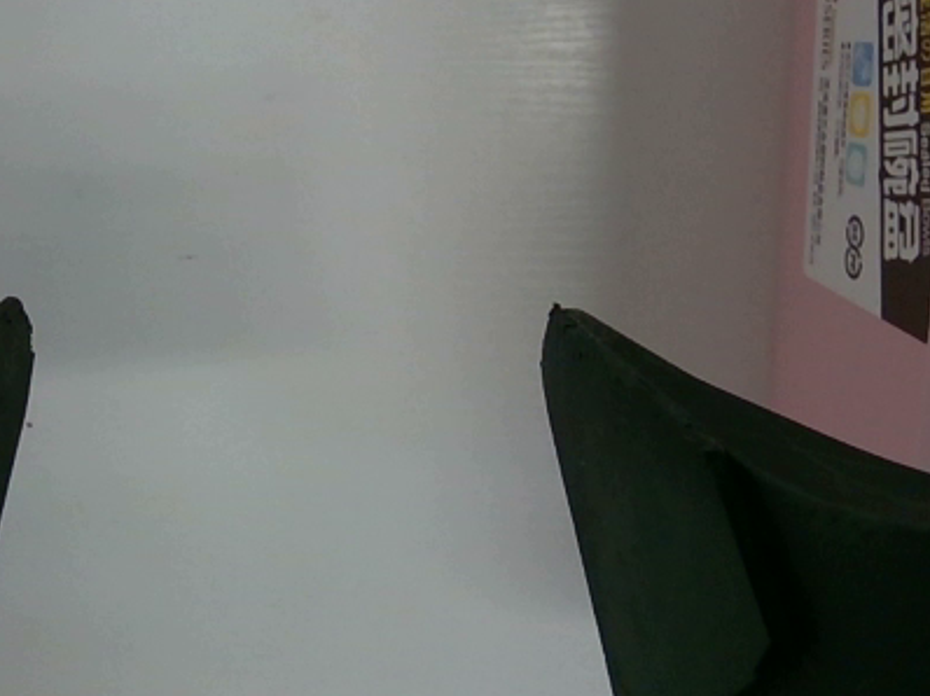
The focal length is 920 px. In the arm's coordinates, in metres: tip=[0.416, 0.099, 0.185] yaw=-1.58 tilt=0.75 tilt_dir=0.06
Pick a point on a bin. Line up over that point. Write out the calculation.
Bin: at (919, 73)
Spot straight below the gripper: (339, 207)
Error right in the picture ≈ 0.142 m
Error up in the picture ≈ 0.042 m
Picture right, in the arm's axes = (cos(yaw), sin(yaw)) = (cos(-1.58), sin(-1.58)) = (-0.009, -1.000)
Picture up, in the arm's axes = (-sin(yaw), cos(yaw)) = (1.000, -0.009)
Move = error right × picture right + error up × picture up = 0.142 × (-0.009, -1.000) + 0.042 × (1.000, -0.009) = (0.041, -0.142) m
Goal = tip + move = (0.416, 0.099) + (0.041, -0.142) = (0.457, -0.043) m
Distance to move = √(0.041² + (-0.142)²) = 0.148 m
Lined up already (within 0.02 m)? 0.148 ≥ 0.02, so no
